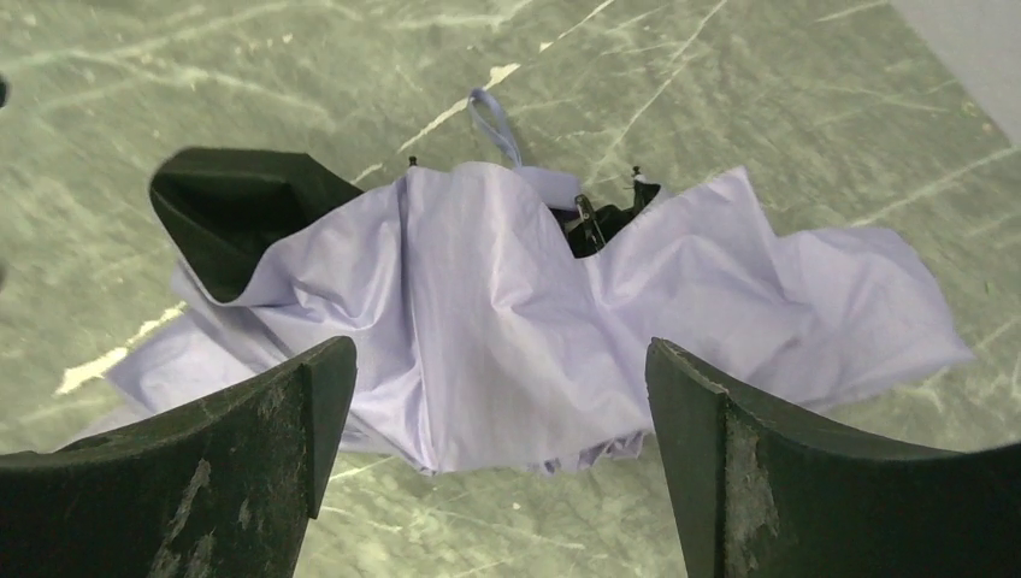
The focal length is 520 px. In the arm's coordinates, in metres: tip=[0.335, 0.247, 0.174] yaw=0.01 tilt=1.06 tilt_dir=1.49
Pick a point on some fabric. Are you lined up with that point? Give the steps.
Fabric: pixel (501, 328)
Spot straight below the gripper: (483, 361)
Error right in the picture ≈ 0.006 m
Error up in the picture ≈ 0.013 m
Picture right, in the arm's axes = (cos(yaw), sin(yaw)) = (cos(0.01), sin(0.01)) = (1.000, 0.010)
Picture up, in the arm's axes = (-sin(yaw), cos(yaw)) = (-0.010, 1.000)
Move = error right × picture right + error up × picture up = 0.006 × (1.000, 0.010) + 0.013 × (-0.010, 1.000) = (0.006, 0.013) m
Target = tip + move = (0.335, 0.247) + (0.006, 0.013) = (0.341, 0.260) m
Distance to move = √(0.006² + 0.013²) = 0.014 m
Lined up (within 0.02 m)? 0.014 < 0.02, so yes
